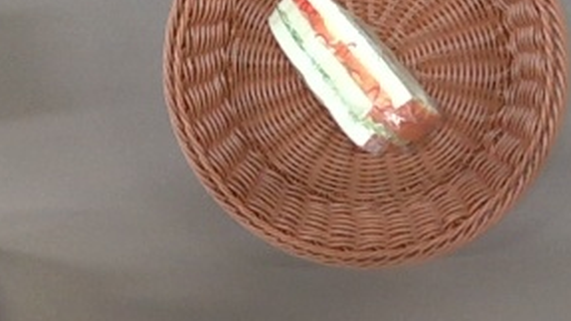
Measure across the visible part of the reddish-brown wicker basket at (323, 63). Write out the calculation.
Real size ~ 29.0 cm
Edge pixels: (166, 63), (568, 63)
Size in the image = 568 - 166 = 402 px
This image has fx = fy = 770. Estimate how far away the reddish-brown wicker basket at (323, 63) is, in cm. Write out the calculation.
Depth = focal length * real size / size in the image = 770 * 29.0 / 402 = 55.5 cm
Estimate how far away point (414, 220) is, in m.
0.605
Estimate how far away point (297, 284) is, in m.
0.655
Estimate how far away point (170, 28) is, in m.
0.559
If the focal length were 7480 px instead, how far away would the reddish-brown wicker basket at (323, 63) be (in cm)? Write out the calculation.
Depth = focal length * real size / size in the image = 7480 * 29.0 / 402 = 539.6 cm
